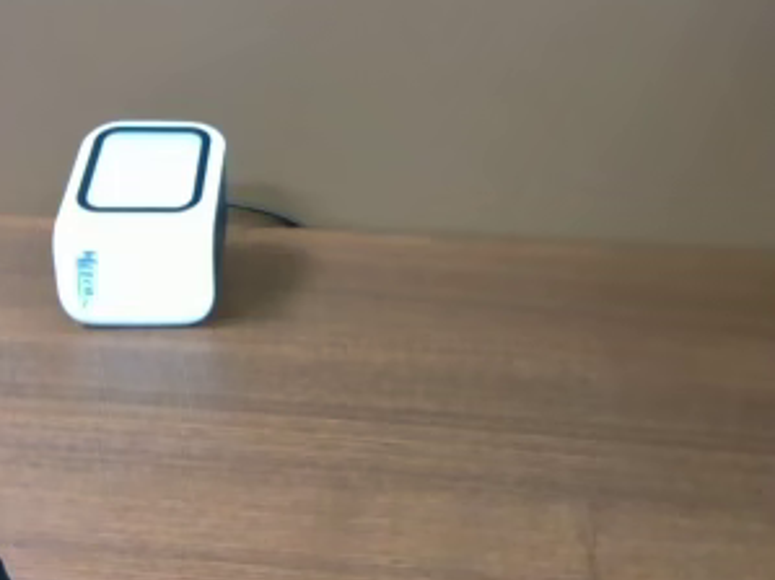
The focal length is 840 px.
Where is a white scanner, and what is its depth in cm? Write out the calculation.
Location: (146, 211)
Edges: (55, 223), (224, 223)
Size in the image = 224 - 55 = 169 px
Physical size: about 9.4 cm
Depth = focal length * physical size / size in the image = 840 * 9.4 / 169 = 46.7 cm
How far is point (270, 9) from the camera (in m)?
0.564
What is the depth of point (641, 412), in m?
0.438
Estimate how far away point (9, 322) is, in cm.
49.4
